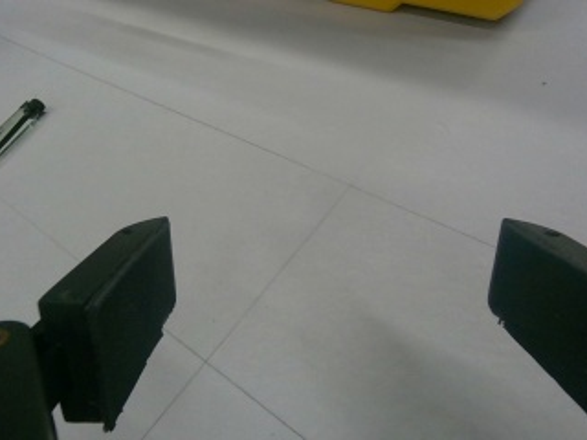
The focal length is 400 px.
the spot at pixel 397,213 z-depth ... 16.7 cm.
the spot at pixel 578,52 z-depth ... 22.2 cm.
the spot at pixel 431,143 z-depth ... 19.0 cm.
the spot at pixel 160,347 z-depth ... 14.1 cm.
